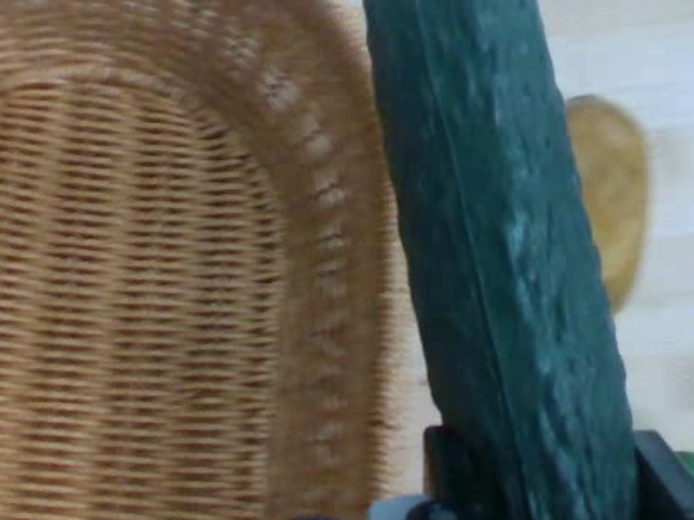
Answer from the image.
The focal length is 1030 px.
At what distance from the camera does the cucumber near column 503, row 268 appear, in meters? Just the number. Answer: 0.149
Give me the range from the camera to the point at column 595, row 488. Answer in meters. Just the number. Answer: 0.145
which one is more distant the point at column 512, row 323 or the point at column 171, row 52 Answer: point at column 171, row 52
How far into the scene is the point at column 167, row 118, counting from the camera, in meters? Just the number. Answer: 0.432
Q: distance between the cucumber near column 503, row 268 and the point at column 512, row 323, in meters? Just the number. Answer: 0.008
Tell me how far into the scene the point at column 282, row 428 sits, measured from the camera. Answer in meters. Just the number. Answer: 0.386
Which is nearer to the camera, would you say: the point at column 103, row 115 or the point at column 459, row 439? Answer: point at column 459, row 439
